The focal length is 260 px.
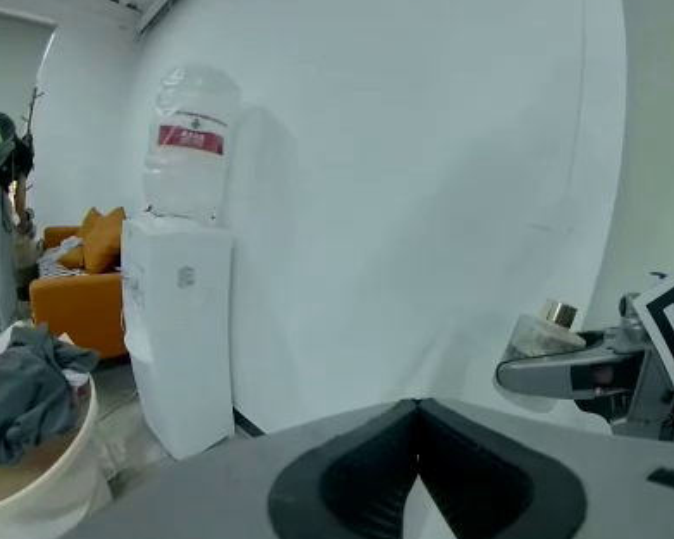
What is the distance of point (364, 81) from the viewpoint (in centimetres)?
59.3

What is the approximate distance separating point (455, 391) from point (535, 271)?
314mm

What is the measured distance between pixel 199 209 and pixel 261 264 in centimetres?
26.8

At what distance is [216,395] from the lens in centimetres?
95.3

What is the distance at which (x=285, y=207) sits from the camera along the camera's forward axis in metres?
0.765

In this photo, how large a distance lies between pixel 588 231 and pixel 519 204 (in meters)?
0.143

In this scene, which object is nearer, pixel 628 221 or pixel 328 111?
pixel 628 221

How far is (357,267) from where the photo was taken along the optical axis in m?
0.628

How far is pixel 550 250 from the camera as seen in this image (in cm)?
37.1

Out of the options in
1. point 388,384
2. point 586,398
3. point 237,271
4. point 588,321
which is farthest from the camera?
point 237,271

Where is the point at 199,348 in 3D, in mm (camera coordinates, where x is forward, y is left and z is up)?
(864, 476, -261)

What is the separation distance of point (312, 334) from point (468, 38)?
0.848 m

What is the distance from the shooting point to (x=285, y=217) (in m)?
0.767

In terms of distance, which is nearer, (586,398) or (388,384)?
(586,398)

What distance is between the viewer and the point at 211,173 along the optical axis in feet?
2.641

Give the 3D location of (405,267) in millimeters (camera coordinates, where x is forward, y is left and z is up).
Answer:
(553, -149, 4)

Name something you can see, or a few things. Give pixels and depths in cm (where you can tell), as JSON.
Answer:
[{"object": "bottle", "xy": [554, 328], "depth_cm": 16.5}, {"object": "water dispenser", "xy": [185, 336]}]

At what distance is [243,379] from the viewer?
3.205 ft
